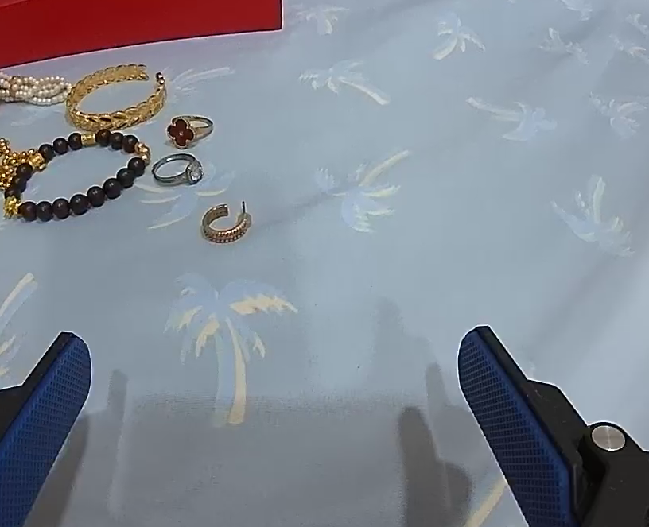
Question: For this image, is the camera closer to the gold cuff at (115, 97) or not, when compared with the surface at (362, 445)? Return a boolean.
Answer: false

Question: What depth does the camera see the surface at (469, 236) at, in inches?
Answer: Approximately 7.3 inches.

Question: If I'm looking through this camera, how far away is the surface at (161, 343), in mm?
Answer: Maybe 153 millimeters.

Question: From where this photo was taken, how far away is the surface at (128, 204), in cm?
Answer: Looks like 19.4 centimeters.

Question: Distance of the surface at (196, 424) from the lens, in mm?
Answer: Close to 137 millimeters.

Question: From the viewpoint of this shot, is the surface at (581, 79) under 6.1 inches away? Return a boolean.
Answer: false

